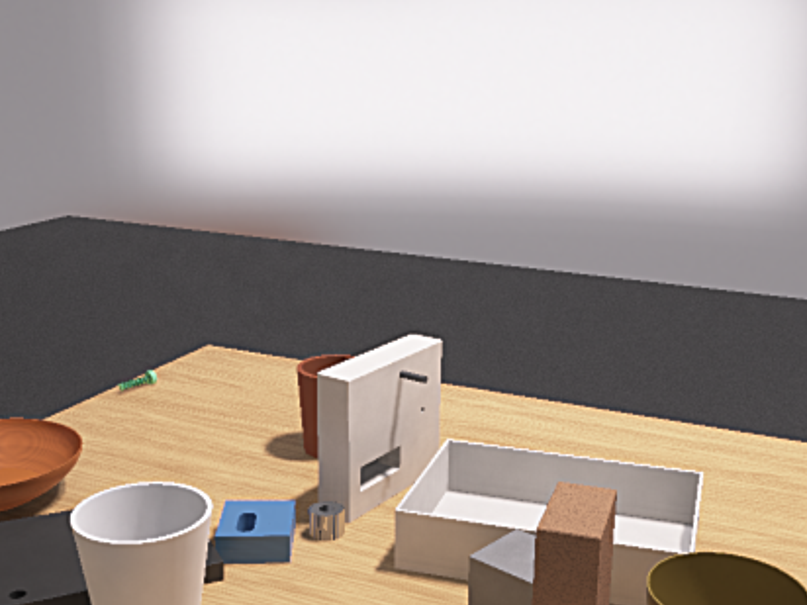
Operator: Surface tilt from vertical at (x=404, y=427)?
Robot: 0°
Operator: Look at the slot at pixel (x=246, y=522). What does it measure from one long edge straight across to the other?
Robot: 0.014 m
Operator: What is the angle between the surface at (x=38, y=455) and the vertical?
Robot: 52°
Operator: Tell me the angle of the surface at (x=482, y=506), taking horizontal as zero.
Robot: 0°
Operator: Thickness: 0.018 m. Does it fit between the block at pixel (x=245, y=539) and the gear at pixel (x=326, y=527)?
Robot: no
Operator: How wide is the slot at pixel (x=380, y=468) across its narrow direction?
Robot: 0.022 m
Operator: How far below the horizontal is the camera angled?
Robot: 15°
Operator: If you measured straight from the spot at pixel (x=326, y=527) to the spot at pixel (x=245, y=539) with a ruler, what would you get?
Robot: 0.068 m
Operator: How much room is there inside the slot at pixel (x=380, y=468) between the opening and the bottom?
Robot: 0.025 m
